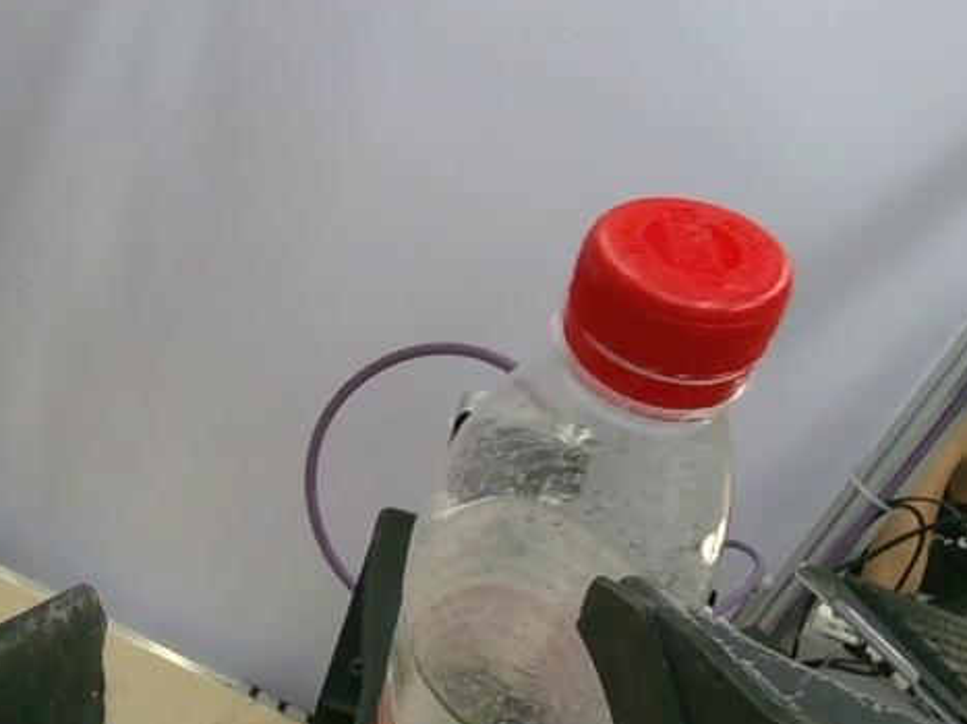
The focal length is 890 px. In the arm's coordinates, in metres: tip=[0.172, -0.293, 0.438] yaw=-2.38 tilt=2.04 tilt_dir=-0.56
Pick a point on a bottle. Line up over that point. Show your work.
Bottle: at (582, 493)
Spot straight below the gripper: below the picture
Gap right in the picture: about 0.029 m
Gap up in the picture: about 0.014 m
Picture right, in the arm's axes = (cos(yaw), sin(yaw)) = (cos(-2.38), sin(-2.38)) = (-0.724, -0.690)
Picture up, in the arm's axes = (-sin(yaw), cos(yaw)) = (0.690, -0.724)
Move = gap right * picture right + gap up * picture up = 0.029 * (-0.724, -0.690) + 0.014 * (0.690, -0.724) = (-0.011, -0.030) m
Target = tip + move = (0.172, -0.293) + (-0.011, -0.030) = (0.161, -0.323) m
Distance to move = sqrt((-0.011)^2 + (-0.030)^2) = 0.032 m
Lined up already (within 0.02 m)? 0.032 >= 0.02, so no
